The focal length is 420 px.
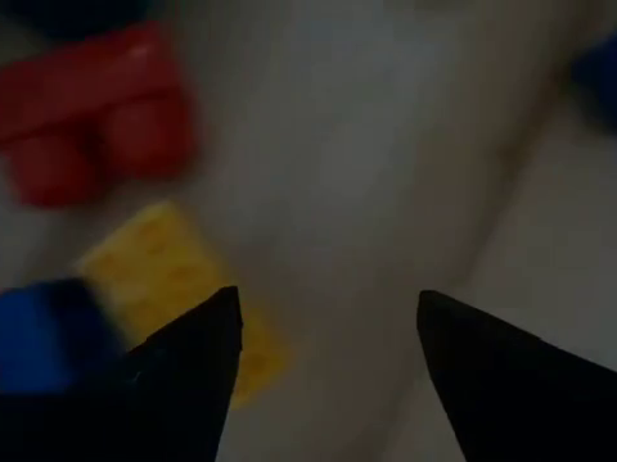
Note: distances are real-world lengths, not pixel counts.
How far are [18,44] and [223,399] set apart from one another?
0.463ft

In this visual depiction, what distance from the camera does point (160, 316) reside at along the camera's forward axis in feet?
0.430

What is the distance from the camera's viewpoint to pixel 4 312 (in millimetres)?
119

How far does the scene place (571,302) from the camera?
14.5 cm

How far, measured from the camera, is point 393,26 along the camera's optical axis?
0.474 feet

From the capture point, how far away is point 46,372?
11.6 cm

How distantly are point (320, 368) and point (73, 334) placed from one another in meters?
0.079

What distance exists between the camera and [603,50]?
0.139 metres

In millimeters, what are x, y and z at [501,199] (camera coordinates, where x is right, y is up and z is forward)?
(66, 11, 145)

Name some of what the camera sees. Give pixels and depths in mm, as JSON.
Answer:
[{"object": "yellow block", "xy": [181, 275], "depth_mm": 133}]

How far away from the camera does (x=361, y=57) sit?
144 millimetres

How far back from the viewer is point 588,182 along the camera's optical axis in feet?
0.477

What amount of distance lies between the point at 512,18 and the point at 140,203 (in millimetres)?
143

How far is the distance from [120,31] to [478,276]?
0.135 meters

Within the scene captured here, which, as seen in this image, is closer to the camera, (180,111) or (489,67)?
(180,111)

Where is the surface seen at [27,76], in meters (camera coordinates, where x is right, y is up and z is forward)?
(-0.077, 0.042, 0.110)
